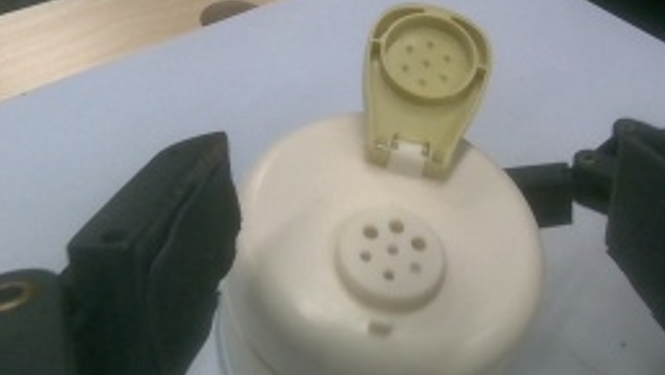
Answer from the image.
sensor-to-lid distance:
14.6 cm
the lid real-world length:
4.5 cm
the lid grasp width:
3.0 cm
